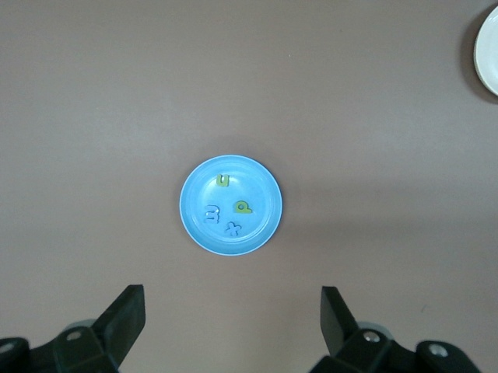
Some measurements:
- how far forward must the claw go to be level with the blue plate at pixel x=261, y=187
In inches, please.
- Approximately 17.6 inches
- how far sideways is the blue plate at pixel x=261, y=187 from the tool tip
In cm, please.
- Right 2.9 centimeters
